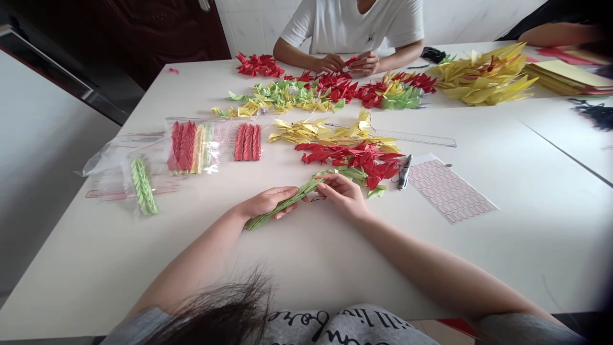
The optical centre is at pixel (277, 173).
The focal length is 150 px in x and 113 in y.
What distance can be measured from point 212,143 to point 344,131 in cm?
36.0

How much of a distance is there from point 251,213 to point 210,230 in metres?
0.079

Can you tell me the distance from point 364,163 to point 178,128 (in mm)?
479

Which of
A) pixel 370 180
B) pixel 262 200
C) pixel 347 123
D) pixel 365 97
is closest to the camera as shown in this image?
pixel 262 200

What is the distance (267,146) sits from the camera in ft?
1.399

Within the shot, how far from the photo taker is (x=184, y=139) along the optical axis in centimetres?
37.9

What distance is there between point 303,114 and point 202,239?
51.7cm

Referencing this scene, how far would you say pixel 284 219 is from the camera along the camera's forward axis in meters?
0.310

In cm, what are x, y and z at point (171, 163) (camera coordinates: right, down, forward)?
(-25.0, -3.2, 35.6)

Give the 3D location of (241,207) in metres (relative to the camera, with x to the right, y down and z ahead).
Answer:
(-0.066, 0.082, 0.273)

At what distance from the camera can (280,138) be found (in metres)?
0.427

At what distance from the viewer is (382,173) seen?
0.332 meters

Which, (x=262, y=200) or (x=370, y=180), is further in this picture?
(x=370, y=180)

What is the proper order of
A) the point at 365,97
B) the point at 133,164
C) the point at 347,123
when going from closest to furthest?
the point at 133,164
the point at 347,123
the point at 365,97

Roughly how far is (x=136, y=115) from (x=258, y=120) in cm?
44.6

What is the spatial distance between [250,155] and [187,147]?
0.153 m

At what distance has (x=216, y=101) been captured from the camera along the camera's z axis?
0.568 m

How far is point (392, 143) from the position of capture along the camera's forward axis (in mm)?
408

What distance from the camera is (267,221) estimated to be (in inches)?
12.12

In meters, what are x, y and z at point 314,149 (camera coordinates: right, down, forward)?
(0.094, -0.080, 0.387)

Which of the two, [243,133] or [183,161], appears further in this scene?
[243,133]

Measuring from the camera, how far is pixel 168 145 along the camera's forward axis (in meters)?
0.379
